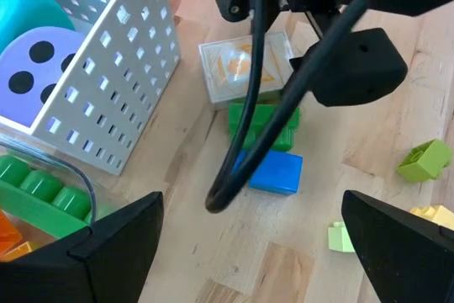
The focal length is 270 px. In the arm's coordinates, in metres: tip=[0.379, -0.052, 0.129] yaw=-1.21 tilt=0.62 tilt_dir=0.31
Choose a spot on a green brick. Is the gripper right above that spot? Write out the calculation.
Green brick: pixel (429, 158)
Where the gripper would land: (237, 217)
Error right in the image ≈ 0.165 m
Error up in the image ≈ 0.047 m
Image right, in the arm's axes = (cos(yaw), sin(yaw)) = (cos(-1.21), sin(-1.21)) = (0.353, -0.936)
Image up, in the arm's axes = (-sin(yaw), cos(yaw)) = (0.936, 0.353)
Move = error right × image right + error up × image up = 0.165 × (0.353, -0.936) + 0.047 × (0.936, 0.353) = (0.102, -0.138) m
Goal = tip + move = (0.379, -0.052) + (0.102, -0.138) = (0.481, -0.190) m
Distance to move = √(0.102² + (-0.138)²) = 0.172 m
Lined up (within 0.02 m)? 0.172 ≥ 0.02, so no
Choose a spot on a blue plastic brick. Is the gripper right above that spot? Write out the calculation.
Blue plastic brick: pixel (277, 172)
Where the gripper would land: (237, 217)
Error right in the image ≈ 0.032 m
Error up in the image ≈ 0.034 m
Image right, in the arm's axes = (cos(yaw), sin(yaw)) = (cos(-1.21), sin(-1.21)) = (0.353, -0.936)
Image up, in the arm's axes = (-sin(yaw), cos(yaw)) = (0.936, 0.353)
Move = error right × image right + error up × image up = 0.032 × (0.353, -0.936) + 0.034 × (0.936, 0.353) = (0.043, -0.018) m
Goal = tip + move = (0.379, -0.052) + (0.043, -0.018) = (0.422, -0.070) m
Distance to move = √(0.043² + (-0.018)²) = 0.047 m
Lined up (within 0.02 m)? 0.047 ≥ 0.02, so no
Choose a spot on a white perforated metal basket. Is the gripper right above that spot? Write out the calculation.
White perforated metal basket: pixel (95, 114)
Where the gripper would land: (237, 217)
Error right in the image ≈ -0.099 m
Error up in the image ≈ 0.064 m
Image right, in the arm's axes = (cos(yaw), sin(yaw)) = (cos(-1.21), sin(-1.21)) = (0.353, -0.936)
Image up, in the arm's axes = (-sin(yaw), cos(yaw)) = (0.936, 0.353)
Move = error right × image right + error up × image up = -0.099 × (0.353, -0.936) + 0.064 × (0.936, 0.353) = (0.025, 0.115) m
Goal = tip + move = (0.379, -0.052) + (0.025, 0.115) = (0.404, 0.063) m
Distance to move = √(0.025² + 0.115²) = 0.118 m
Lined up (within 0.02 m)? 0.118 ≥ 0.02, so no
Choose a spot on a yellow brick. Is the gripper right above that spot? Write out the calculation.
Yellow brick: pixel (436, 214)
Where the gripper would land: (237, 217)
Error right in the image ≈ 0.163 m
Error up in the image ≈ -0.001 m
Image right, in the arm's axes = (cos(yaw), sin(yaw)) = (cos(-1.21), sin(-1.21)) = (0.353, -0.936)
Image up, in the arm's axes = (-sin(yaw), cos(yaw)) = (0.936, 0.353)
Move = error right × image right + error up × image up = 0.163 × (0.353, -0.936) + (-0.001) × (0.936, 0.353) = (0.057, -0.153) m
Goal = tip + move = (0.379, -0.052) + (0.057, -0.153) = (0.436, -0.205) m
Distance to move = √(0.057² + (-0.153)²) = 0.163 m
Lined up (within 0.02 m)? 0.163 ≥ 0.02, so no
